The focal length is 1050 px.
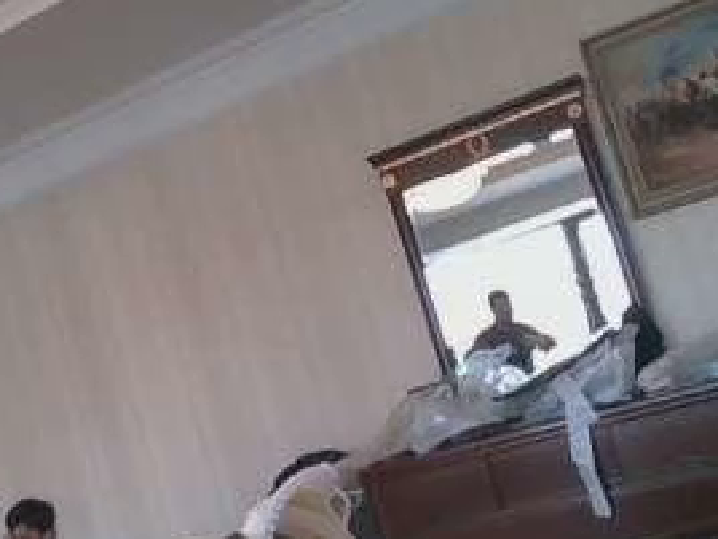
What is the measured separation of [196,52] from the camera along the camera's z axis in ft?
12.95

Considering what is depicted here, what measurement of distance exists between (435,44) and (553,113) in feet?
1.62

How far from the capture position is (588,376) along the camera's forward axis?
315.6 centimetres

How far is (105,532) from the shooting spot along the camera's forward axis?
4245 mm

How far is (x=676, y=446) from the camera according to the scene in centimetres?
305.5

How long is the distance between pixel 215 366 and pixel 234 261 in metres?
0.42

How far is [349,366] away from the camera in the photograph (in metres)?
3.89

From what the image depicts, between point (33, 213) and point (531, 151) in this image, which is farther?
point (33, 213)

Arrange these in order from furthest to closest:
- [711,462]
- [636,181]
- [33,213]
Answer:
1. [33,213]
2. [636,181]
3. [711,462]

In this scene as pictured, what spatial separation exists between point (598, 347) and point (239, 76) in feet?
5.62

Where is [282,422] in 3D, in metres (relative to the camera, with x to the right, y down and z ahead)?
(-0.295, 0.583, 3.981)

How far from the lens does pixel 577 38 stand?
3629 mm

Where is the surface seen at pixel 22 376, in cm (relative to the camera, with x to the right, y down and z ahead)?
(-145.3, 46.4, 438.5)

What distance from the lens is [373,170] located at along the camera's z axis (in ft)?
12.66

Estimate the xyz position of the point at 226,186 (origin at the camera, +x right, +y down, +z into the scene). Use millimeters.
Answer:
(-517, -318, 4051)

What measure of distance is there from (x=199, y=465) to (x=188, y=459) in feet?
0.17

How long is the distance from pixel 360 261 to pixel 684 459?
134.2cm

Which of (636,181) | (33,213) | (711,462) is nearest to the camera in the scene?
(711,462)

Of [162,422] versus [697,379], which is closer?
[697,379]

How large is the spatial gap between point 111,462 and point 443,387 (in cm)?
157.1

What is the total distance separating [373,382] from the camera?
3863 millimetres

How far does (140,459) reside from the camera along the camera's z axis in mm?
4190

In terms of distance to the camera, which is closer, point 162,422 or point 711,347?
point 711,347
